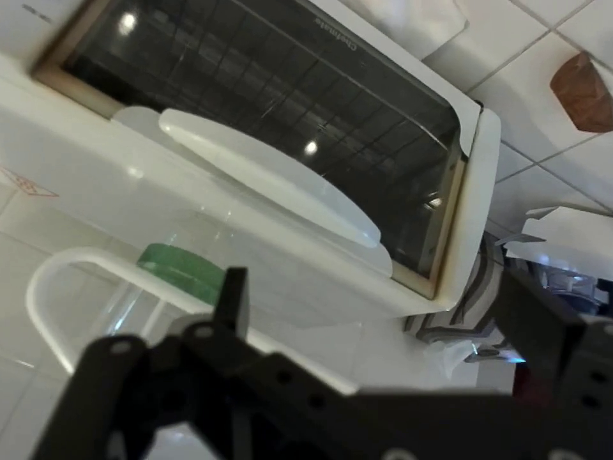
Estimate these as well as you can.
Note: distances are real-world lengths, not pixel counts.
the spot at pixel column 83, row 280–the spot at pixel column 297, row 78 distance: 32.0 centimeters
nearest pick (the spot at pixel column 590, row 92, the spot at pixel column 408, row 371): The spot at pixel column 590, row 92
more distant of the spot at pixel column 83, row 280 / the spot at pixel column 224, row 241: The spot at pixel column 83, row 280
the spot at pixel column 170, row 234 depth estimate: 30.8 centimeters
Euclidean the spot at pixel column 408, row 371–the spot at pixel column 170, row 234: 43.7 centimeters
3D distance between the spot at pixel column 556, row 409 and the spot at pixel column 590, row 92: 34.4 centimeters
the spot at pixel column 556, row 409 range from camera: 8.2 centimeters
